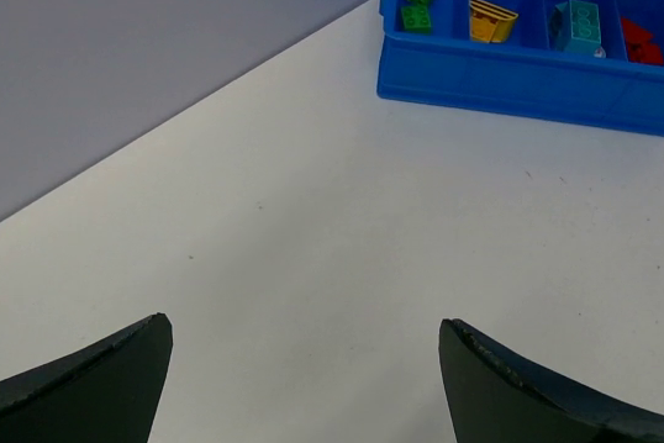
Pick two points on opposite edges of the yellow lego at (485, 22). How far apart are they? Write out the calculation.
Real span: about 4.9 cm
Opposite edges: (471, 17), (510, 32)
Apparent span = sqrt((510 - 471)^2 + (32 - 17)^2) = 42 px
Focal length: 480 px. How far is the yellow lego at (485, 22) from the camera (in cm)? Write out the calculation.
Distance = focal length * real span / apparent span = 480 * 4.9 / 42 = 56.0 cm
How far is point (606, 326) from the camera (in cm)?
43.2
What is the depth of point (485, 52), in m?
0.46
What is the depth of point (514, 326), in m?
0.43
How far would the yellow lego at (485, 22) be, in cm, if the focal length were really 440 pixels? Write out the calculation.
Distance = focal length * real span / apparent span = 440 * 4.9 / 42 = 51.3 cm
